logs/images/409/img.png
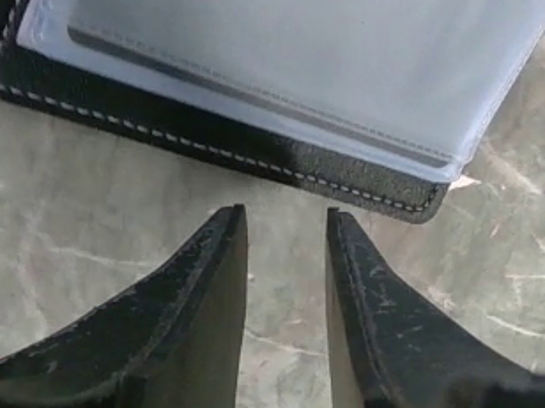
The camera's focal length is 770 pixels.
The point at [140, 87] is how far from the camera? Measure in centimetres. 14.0 cm
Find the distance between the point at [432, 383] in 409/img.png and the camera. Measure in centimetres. 7.2 cm
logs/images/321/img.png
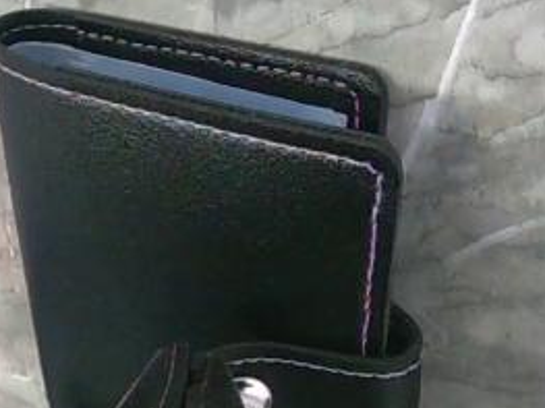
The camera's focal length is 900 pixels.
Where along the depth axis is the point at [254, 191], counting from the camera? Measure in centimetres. 13.6 cm
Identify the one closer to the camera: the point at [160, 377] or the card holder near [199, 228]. the point at [160, 377]
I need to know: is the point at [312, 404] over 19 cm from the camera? no
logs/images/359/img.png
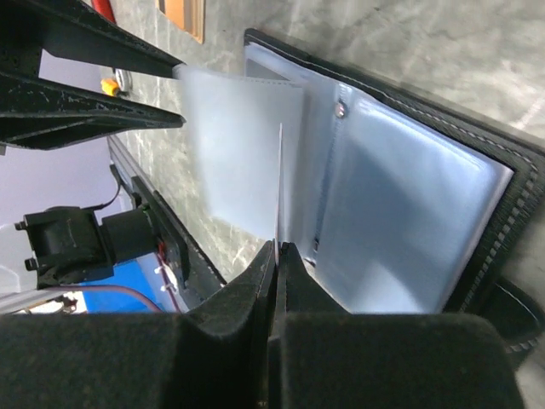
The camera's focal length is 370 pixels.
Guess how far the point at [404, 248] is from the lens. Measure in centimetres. 13.2 cm
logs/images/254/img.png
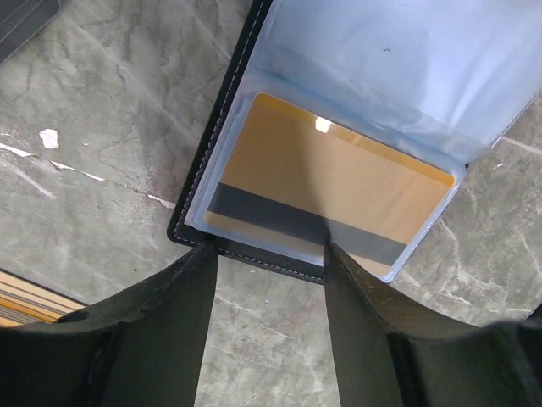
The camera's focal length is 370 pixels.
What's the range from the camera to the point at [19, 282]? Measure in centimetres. 15.2 cm
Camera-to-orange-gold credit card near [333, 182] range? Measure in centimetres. 13.6 cm
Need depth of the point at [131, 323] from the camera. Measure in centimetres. 6.9 cm
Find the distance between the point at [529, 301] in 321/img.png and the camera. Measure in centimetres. 14.5 cm
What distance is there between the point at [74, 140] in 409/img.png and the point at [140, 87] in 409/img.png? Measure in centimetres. 1.8 cm
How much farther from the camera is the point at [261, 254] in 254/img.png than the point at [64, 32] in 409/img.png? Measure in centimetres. 2.2 cm
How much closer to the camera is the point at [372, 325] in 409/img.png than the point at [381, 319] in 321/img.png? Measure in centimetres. 5.1 cm
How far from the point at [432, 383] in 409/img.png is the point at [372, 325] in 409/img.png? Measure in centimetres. 1.8 cm
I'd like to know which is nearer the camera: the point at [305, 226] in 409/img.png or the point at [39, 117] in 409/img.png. the point at [39, 117] in 409/img.png
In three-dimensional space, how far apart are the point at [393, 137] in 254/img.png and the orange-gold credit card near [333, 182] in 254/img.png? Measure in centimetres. 2.7 cm
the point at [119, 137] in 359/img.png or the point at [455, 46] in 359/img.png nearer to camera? the point at [455, 46] in 359/img.png
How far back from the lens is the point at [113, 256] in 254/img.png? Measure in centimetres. 15.3 cm
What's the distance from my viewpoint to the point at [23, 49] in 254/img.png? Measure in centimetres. 11.4 cm
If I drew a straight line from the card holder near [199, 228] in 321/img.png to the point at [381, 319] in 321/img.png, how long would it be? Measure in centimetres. 3.2 cm
